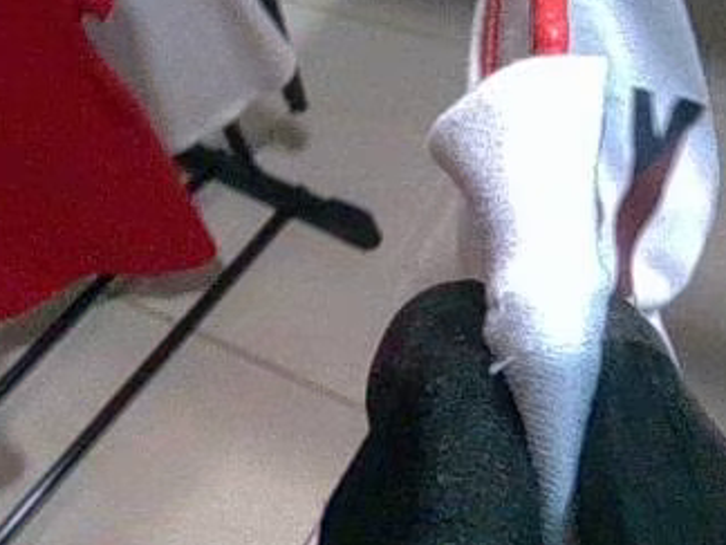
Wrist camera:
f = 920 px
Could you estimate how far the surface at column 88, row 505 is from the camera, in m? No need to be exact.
~0.97 metres
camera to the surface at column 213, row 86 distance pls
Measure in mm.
~934 millimetres
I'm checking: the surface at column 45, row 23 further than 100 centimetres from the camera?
no
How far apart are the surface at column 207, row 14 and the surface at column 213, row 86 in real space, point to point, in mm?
~86 millimetres
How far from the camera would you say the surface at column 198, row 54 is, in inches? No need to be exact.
~36 inches
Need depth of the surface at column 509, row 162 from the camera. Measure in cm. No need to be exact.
~7 centimetres
